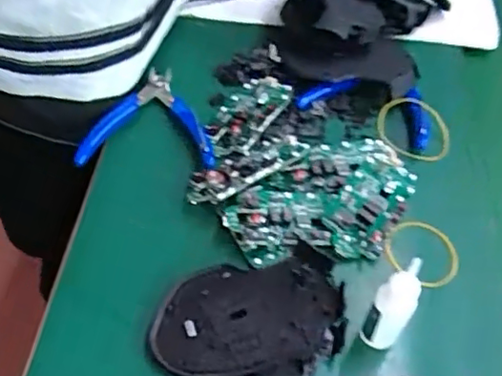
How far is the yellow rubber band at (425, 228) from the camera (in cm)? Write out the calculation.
Edge pixels: (389, 233), (457, 274)
Actual span across the line of sight ~ 5.5 cm
Span in the image = sqrt((457 - 389)**2 + (274 - 233)**2) = 79 px
Focal length ~ 600 px
Depth = focal length * actual span / span in the image = 600 * 5.5 / 79 = 41.8 cm
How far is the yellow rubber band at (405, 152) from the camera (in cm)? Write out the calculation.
Edge pixels: (376, 130), (449, 130)
Actual span across the line of sight ~ 5.8 cm
Span in the image = 449 - 376 = 73 px
Depth = focal length * actual span / span in the image = 600 * 5.8 / 73 = 47.7 cm
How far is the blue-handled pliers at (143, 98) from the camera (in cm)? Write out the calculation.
Edge pixels: (74, 155), (214, 154)
Actual span across the line of sight ~ 11.5 cm
Span in the image = sqrt((214 - 74)**2 + (155 - 154)**2) = 140 px
Depth = focal length * actual span / span in the image = 600 * 11.5 / 140 = 49.3 cm
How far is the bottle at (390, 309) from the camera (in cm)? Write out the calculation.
Edge pixels: (417, 258), (372, 348)
Actual span across the line of sight ~ 5.8 cm
Span in the image = sqrt((417 - 372)**2 + (348 - 258)**2) = 101 px
Depth = focal length * actual span / span in the image = 600 * 5.8 / 101 = 34.5 cm
